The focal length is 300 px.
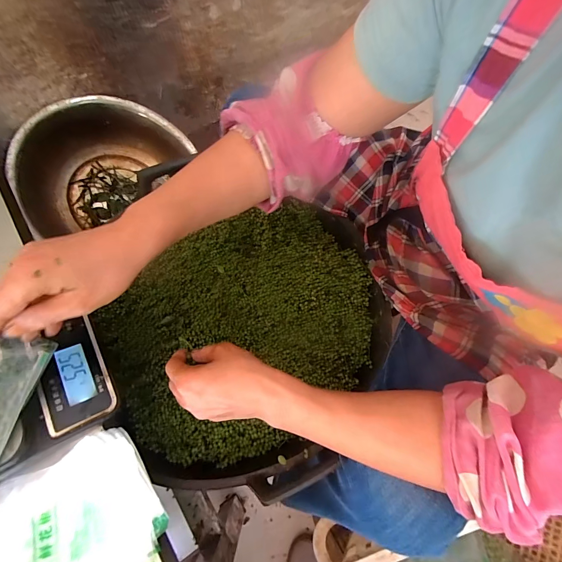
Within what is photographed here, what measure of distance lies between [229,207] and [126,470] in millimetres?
280

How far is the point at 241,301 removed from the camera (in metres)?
0.52

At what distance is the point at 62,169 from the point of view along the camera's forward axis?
616 millimetres

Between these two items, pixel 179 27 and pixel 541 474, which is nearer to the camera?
pixel 541 474

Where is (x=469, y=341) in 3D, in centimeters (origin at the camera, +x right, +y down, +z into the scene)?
(22.0, 7.0, 35.3)

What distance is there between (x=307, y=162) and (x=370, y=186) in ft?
0.72

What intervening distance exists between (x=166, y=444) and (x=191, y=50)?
72.1cm

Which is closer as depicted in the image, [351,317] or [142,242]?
[142,242]

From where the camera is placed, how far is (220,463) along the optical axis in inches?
16.57

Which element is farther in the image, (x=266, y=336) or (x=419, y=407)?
(x=266, y=336)

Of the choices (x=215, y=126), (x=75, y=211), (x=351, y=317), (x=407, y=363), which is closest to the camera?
(x=407, y=363)

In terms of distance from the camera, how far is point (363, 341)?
482 mm

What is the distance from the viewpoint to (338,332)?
0.50m

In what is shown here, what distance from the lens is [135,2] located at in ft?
1.64

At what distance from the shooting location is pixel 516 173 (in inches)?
7.79

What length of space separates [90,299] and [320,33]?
2.788ft

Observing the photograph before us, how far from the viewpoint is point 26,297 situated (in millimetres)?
224

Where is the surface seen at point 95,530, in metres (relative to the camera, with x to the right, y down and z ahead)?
(-0.173, 0.232, 0.281)

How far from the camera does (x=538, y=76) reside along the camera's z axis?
0.16 metres

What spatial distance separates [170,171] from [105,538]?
1.503 feet

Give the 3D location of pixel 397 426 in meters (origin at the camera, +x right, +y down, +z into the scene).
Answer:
(0.098, 0.123, 0.255)

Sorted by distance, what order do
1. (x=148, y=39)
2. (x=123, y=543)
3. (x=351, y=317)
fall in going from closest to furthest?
(x=123, y=543) → (x=351, y=317) → (x=148, y=39)

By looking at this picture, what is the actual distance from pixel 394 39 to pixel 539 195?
5.52 inches
